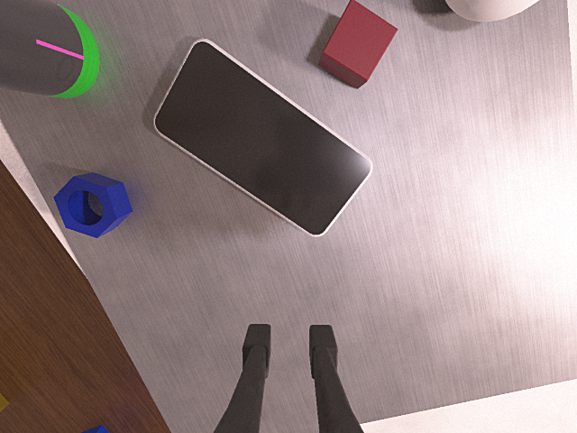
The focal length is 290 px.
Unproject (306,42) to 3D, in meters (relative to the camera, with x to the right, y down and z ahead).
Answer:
(0.011, -0.111, 0.188)

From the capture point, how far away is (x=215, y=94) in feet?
0.623

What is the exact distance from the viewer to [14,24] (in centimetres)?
13.6

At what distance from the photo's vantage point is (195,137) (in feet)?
0.649

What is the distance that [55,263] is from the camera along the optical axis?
3.942 feet

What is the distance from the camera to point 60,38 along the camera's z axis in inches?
6.39

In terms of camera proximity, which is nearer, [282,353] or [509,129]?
[509,129]

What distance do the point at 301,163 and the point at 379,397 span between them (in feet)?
0.715

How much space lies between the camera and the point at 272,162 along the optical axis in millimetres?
201

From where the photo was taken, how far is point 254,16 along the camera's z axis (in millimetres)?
185

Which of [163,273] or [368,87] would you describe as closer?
[368,87]

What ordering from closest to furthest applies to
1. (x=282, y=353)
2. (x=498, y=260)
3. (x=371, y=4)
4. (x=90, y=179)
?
1. (x=371, y=4)
2. (x=90, y=179)
3. (x=498, y=260)
4. (x=282, y=353)

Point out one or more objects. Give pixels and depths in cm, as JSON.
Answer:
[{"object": "nut", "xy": [80, 207], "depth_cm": 21.3}, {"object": "phone", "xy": [260, 140], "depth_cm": 19.7}, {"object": "block", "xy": [356, 44], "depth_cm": 16.0}]

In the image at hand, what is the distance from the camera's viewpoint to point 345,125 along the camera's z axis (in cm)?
20.0

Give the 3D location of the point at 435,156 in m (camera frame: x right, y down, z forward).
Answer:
(0.102, -0.042, 0.204)

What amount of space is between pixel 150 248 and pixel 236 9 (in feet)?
0.584

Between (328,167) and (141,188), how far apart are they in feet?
0.452

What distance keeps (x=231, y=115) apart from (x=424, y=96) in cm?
12.8
